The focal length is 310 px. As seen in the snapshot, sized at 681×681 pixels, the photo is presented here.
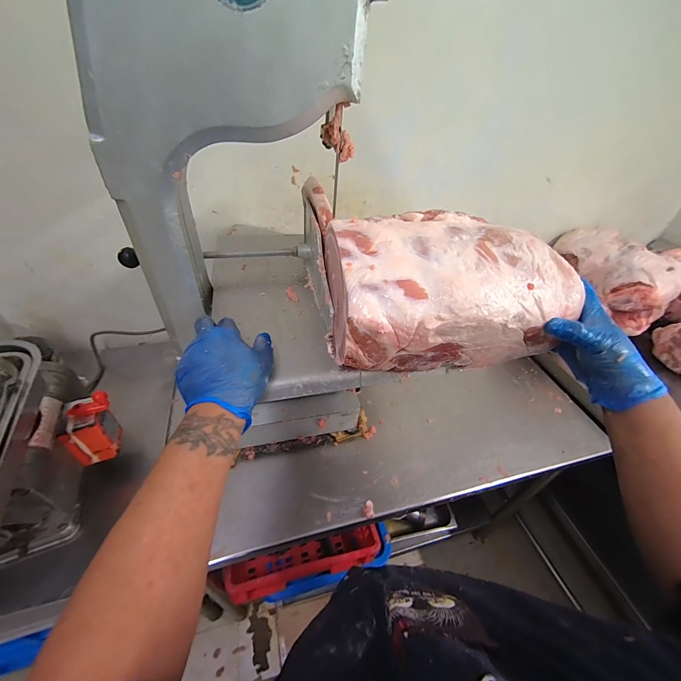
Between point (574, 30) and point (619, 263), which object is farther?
point (619, 263)

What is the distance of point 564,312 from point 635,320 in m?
0.901

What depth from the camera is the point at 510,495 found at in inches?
53.30

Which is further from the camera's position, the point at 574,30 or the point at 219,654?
the point at 219,654

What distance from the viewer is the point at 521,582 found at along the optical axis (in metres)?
1.261

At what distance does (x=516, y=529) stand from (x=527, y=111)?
1552mm

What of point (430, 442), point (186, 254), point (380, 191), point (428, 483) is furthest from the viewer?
point (380, 191)

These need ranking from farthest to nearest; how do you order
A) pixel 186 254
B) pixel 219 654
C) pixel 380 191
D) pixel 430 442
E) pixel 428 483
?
1. pixel 219 654
2. pixel 380 191
3. pixel 430 442
4. pixel 428 483
5. pixel 186 254

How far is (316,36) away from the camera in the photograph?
0.293 meters

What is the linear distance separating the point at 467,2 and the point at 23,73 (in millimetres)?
894

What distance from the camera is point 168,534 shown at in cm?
25.2

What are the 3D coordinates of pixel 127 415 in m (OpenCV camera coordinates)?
(-0.552, 0.195, 0.804)

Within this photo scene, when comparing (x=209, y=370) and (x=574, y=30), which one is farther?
(x=574, y=30)

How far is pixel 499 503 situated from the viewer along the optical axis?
133.7 centimetres

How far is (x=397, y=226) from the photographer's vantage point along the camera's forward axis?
0.384 meters

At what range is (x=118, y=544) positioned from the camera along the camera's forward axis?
24.8 centimetres

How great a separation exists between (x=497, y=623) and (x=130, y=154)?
1.799ft

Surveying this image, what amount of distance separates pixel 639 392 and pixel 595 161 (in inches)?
40.34

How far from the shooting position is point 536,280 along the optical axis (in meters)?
0.346

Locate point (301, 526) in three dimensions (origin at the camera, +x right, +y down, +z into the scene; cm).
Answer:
(-7.5, 35.8, 59.4)

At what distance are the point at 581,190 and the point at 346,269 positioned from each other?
1.171m

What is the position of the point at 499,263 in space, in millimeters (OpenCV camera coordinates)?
(178, -86, 344)

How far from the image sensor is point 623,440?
359 mm
